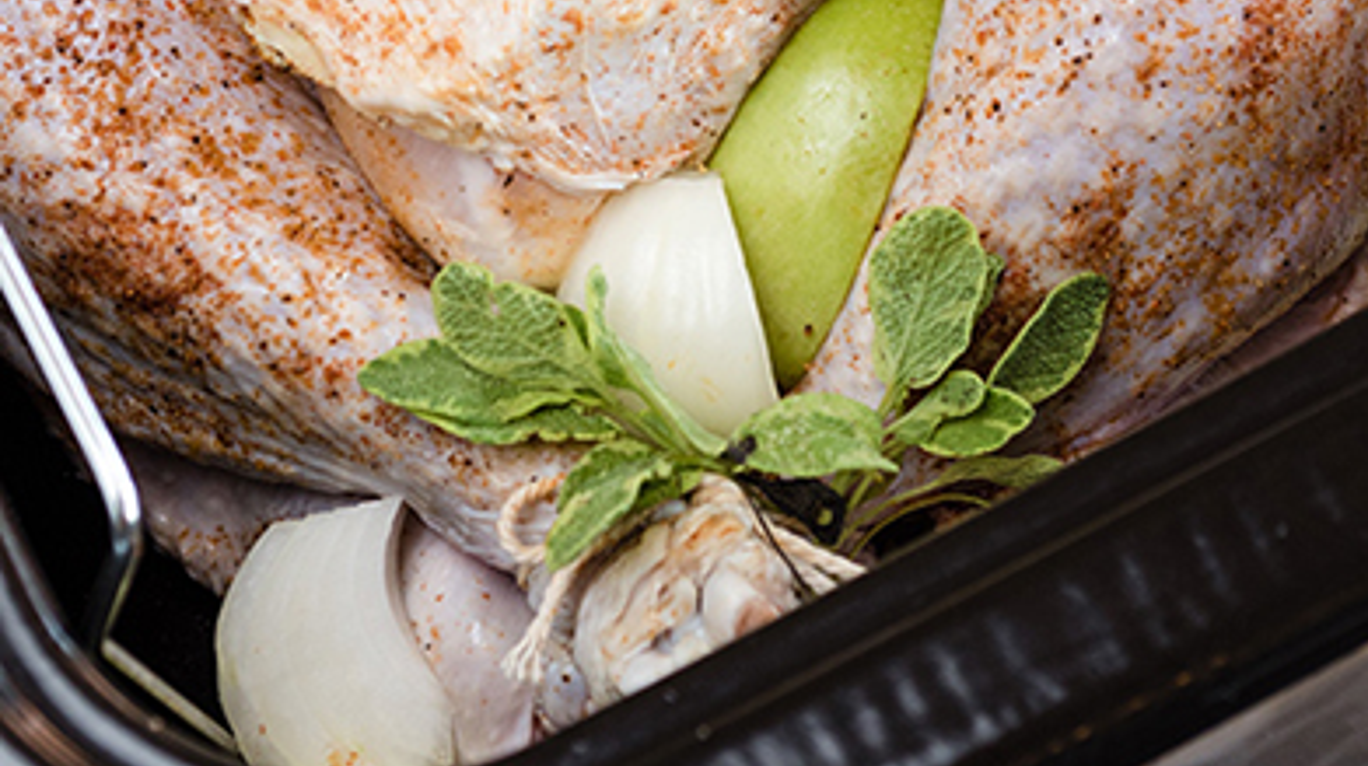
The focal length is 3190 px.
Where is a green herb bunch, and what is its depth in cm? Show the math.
Pixel: (781, 445)
Edge pixels: (369, 389), (1075, 376)
Size in the image = √((1075 - 369)² + (389 - 376)²) = 706 px
Real size ≈ 11.6 cm
Distance = focal length × real size / size in the image = 3190 × 11.6 / 706 = 52.4 cm
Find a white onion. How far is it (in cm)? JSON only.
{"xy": [330, 655], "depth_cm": 54.3}
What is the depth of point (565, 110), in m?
0.558
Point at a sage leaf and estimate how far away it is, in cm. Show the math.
Pixel: (477, 400)
Edge pixels: (362, 369), (617, 431)
Size in the image = √((617 - 362)² + (431 - 369)²) = 262 px
Real size ≈ 4.3 cm
Distance = focal length × real size / size in the image = 3190 × 4.3 / 262 = 52.4 cm
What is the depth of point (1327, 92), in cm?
56.2
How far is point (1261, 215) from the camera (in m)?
0.560
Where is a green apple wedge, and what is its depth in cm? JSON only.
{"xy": [827, 148], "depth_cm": 56.5}
